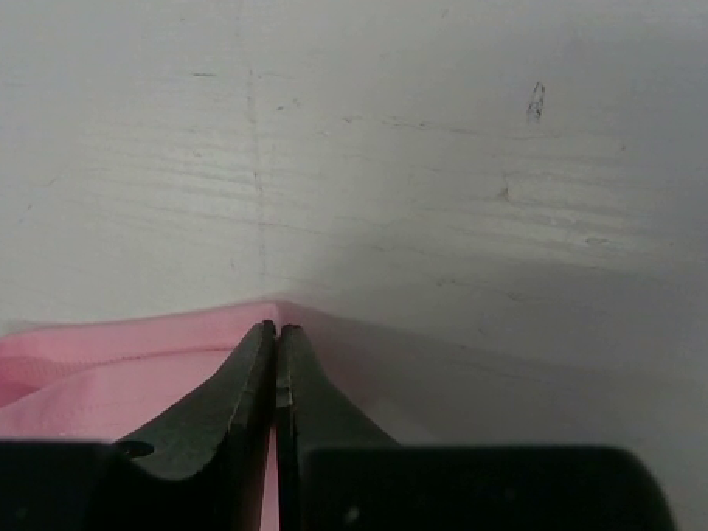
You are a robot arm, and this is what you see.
Comparing point (659, 129) with point (418, 165), the object at greater depth is point (418, 165).
Comparing point (229, 274) with point (665, 151), the object at greater depth is point (229, 274).
Comparing point (320, 230) with point (288, 348), the object at greater depth is point (320, 230).
Straight-line distance, point (418, 165) to point (320, 230): 0.03 m.
From the viewpoint of this photo, point (474, 374) is 0.14 m away.
The direct distance between point (229, 274) and point (474, 374) works out to 0.07 m.
